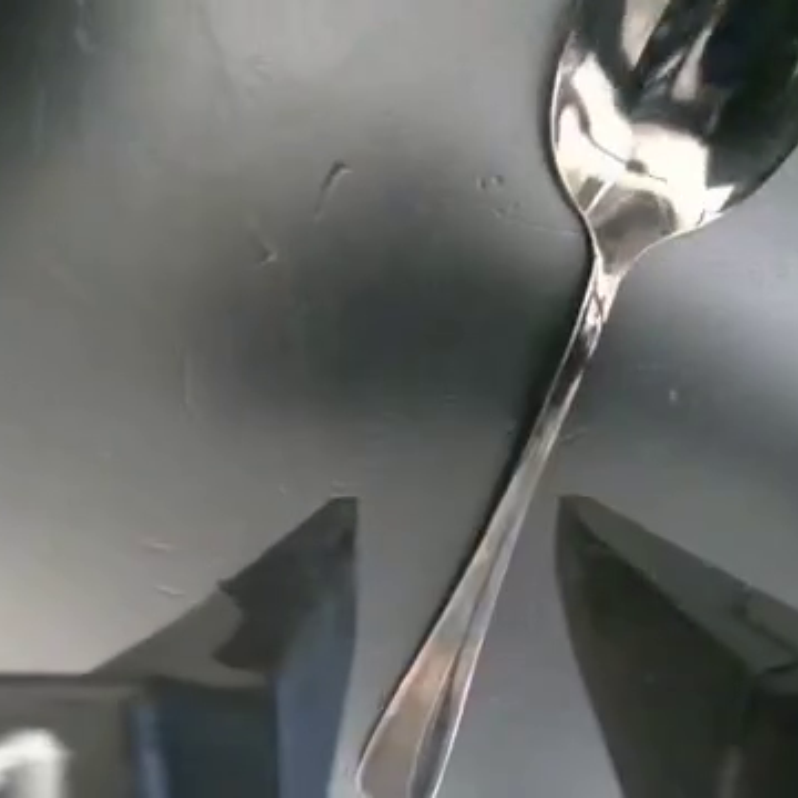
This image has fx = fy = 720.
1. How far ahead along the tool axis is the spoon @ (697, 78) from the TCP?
0.045 m
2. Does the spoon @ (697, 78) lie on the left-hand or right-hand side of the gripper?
right
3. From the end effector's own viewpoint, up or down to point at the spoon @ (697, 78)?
up
